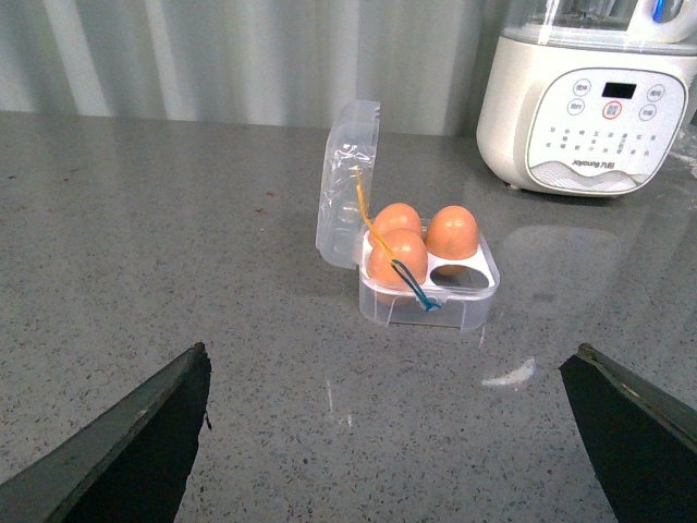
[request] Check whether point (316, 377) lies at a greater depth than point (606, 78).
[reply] no
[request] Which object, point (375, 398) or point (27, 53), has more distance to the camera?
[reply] point (27, 53)
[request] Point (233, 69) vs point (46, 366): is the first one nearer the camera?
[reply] no
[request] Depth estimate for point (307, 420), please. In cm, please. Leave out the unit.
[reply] 24.5
